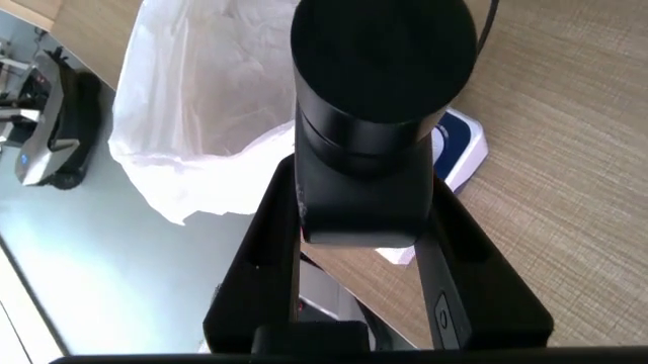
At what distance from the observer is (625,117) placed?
0.742 feet

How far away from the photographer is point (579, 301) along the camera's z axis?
8.90 inches

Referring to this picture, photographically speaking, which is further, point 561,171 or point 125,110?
point 125,110

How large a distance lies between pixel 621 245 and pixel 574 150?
70 mm

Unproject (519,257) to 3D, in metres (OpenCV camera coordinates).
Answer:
(0.146, 0.059, 0.244)

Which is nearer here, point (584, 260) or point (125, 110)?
point (584, 260)

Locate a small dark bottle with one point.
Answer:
(380, 100)

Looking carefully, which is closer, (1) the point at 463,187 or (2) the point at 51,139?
(1) the point at 463,187

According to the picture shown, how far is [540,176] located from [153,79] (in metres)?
0.378

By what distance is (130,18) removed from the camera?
434 millimetres

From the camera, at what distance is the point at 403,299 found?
10.91 inches

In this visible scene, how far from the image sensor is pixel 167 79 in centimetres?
35.9

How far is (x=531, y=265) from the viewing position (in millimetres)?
240

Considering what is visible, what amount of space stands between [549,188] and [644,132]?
0.216 feet

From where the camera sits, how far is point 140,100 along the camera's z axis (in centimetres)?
34.8

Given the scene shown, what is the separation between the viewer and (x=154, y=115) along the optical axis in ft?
1.152

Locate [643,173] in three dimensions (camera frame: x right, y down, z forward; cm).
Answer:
(21.4, -0.3, 21.9)

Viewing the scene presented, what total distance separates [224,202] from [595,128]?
0.956ft
